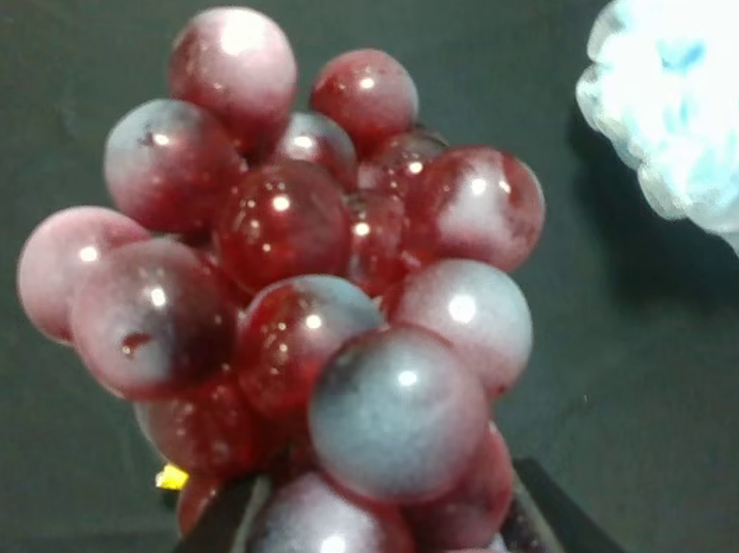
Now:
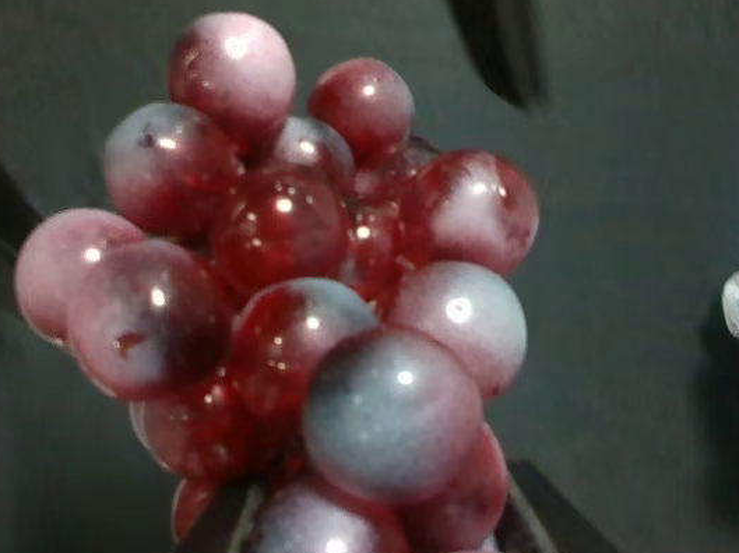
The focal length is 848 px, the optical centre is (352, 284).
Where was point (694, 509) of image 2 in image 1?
[611, 307]
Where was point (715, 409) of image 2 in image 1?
[608, 210]
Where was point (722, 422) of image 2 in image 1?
[618, 219]
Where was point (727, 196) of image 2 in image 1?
[569, 0]
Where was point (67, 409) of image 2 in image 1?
out of view
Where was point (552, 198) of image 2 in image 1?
[402, 51]
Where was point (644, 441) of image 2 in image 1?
[549, 259]
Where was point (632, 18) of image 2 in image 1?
out of view
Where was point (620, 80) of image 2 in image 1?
out of view
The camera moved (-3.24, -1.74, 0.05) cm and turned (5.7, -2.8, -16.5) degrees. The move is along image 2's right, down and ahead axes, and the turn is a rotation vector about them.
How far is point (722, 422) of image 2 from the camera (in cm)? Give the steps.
Match in image 1: (618, 219)
Lens distortion: small
With the camera's turn undone = (618, 219) rotated by (-5.7, 2.8, 16.5) degrees = (660, 388)
Shift in x = 660 − 722 = -62 px
Pixels from centre = 660 − 352 = 308 px
Depth = (focal length × move right − pixels from centre × move ahead) / shift = (848 × (-3.24) − 308 × 0.05) / (-62) = (-2747.52 − 15.4) / (-62) = -2762.92 / (-62) = 44.6 cm
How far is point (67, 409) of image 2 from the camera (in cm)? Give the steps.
Match in image 1: out of view, so can't triangulate
Depth by eye ≈ 42.2 cm
